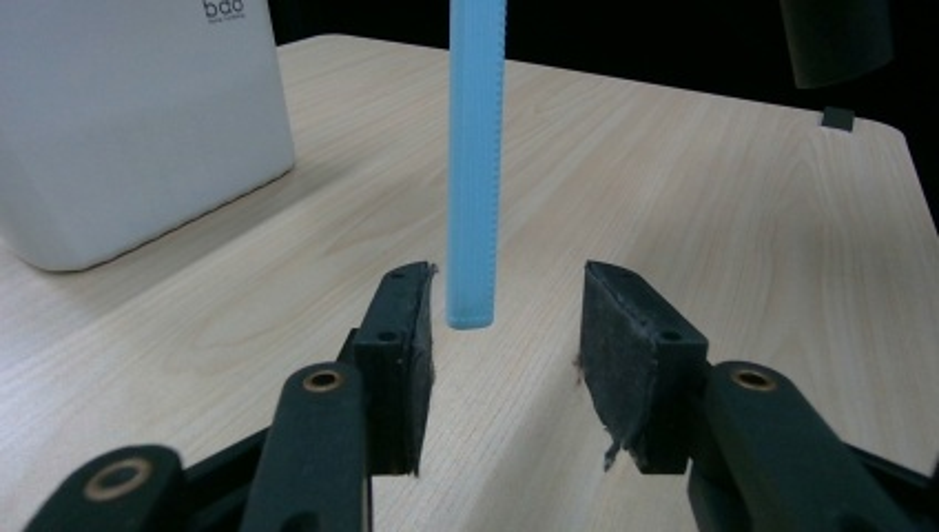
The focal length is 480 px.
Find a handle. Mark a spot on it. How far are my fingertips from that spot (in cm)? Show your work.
Where the fingertips would meet: at (510, 297), depth ≈ 11.4 cm
Handle: at (475, 167), depth ≈ 10.5 cm
Forward = object depth - fingertip depth = 10.5 - 11.4 = -0.9 cm
Right of the fingertips ≈ -0.8 cm
Down from the fingertips ≈ -2.9 cm
Total distance = sqrt(forward^2 + right^2 + down^2) = sqrt((-0.9)^2 + (-0.8)^2 + (-2.9)^2) = 3.1 cm
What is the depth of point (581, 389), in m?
0.170
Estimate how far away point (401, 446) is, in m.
0.076
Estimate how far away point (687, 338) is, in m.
0.073
